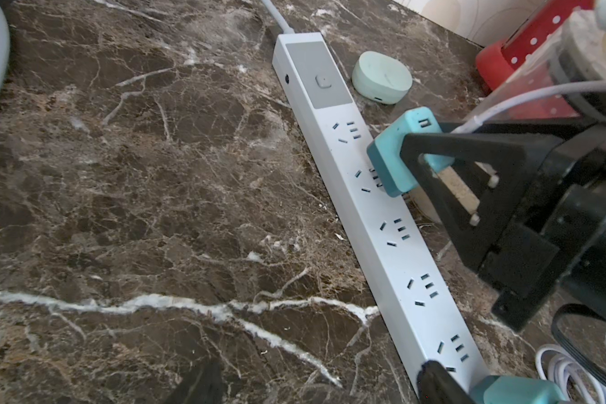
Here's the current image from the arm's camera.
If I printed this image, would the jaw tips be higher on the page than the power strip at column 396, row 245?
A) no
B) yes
A
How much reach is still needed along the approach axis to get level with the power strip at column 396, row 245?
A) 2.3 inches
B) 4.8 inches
B
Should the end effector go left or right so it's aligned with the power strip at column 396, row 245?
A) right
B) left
A
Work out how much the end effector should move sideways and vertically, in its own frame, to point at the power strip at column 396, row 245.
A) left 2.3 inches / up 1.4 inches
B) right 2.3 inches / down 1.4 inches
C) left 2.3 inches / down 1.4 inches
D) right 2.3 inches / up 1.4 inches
B
